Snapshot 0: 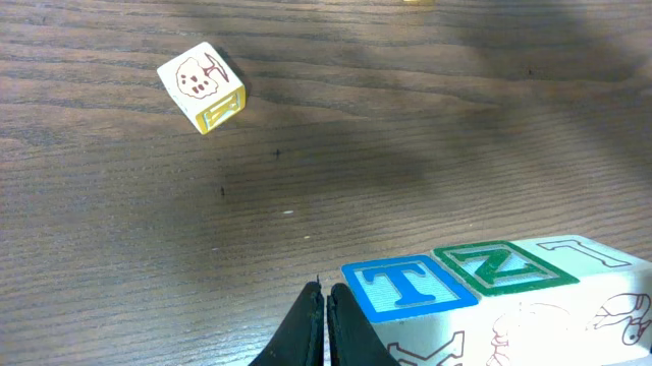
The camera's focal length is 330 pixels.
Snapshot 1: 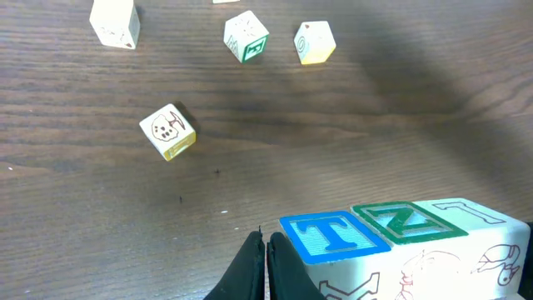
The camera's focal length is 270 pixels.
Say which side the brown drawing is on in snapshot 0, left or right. right
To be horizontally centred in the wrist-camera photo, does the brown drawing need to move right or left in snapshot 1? left
